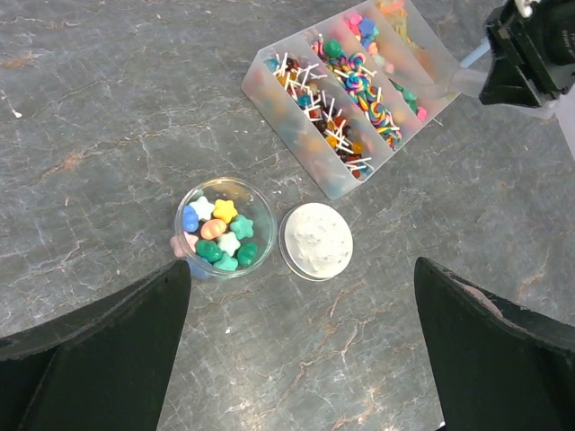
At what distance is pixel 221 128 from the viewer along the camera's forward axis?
41.1 centimetres

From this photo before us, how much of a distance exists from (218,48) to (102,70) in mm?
128

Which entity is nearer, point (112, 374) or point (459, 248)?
point (112, 374)

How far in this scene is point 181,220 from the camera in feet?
1.119

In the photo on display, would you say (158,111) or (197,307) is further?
(158,111)

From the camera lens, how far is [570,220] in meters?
0.648

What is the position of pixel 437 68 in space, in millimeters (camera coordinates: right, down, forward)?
(220, -215, 556)

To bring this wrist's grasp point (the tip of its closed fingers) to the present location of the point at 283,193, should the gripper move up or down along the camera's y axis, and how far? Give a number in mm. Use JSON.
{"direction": "up", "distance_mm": 43}

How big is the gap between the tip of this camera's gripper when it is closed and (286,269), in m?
0.248

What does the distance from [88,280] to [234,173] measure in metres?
0.166

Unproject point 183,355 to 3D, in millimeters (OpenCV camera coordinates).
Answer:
(-87, 118, 331)

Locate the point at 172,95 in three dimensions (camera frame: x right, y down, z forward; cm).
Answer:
(-11.6, -12.2, 39.9)

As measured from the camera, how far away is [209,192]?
367 mm

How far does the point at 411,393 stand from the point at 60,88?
0.459 m

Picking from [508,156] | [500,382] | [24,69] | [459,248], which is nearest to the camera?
[500,382]

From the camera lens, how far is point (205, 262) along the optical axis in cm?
33.9

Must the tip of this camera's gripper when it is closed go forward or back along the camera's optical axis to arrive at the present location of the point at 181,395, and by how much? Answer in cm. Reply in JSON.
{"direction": "forward", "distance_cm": 17.1}

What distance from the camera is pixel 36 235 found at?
313 mm

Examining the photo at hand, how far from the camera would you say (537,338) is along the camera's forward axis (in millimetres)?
71

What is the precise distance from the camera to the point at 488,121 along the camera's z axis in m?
0.629

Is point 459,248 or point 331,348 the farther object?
point 459,248

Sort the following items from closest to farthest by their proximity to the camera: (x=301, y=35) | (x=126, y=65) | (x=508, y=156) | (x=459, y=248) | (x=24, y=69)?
1. (x=24, y=69)
2. (x=126, y=65)
3. (x=301, y=35)
4. (x=459, y=248)
5. (x=508, y=156)

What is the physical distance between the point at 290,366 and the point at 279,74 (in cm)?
30.1

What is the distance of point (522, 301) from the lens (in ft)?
1.748

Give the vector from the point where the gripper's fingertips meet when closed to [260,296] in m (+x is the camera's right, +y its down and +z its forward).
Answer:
(-0.031, 0.059, 0.225)

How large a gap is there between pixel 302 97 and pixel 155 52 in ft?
0.519
